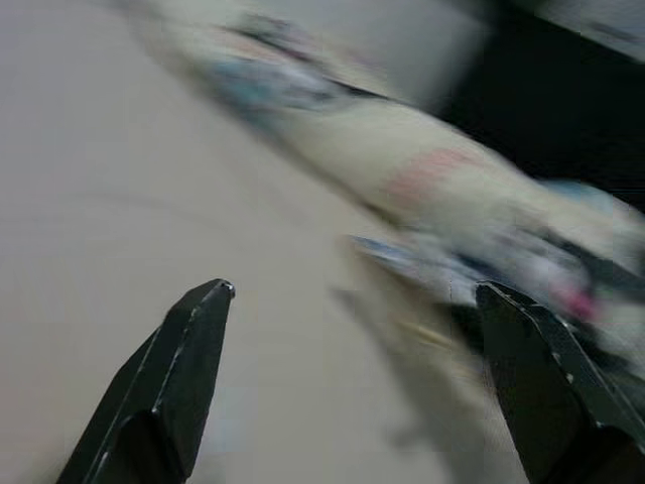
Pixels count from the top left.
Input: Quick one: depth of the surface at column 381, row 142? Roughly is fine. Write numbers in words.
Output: fifty-one centimetres
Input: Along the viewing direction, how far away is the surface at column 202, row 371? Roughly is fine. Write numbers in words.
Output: nine centimetres
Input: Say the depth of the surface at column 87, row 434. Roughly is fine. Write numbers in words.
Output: six centimetres
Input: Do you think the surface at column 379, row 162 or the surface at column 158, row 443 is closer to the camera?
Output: the surface at column 158, row 443
